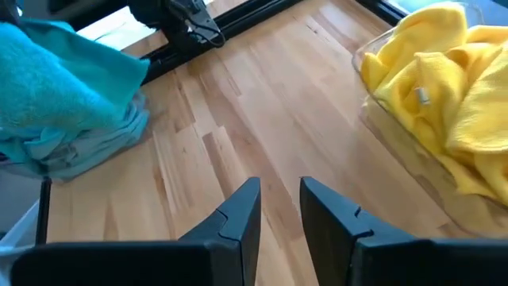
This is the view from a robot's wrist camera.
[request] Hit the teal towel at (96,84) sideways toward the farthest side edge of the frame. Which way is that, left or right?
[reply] right
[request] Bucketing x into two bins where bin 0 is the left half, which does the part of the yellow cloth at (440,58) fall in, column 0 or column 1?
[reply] column 1
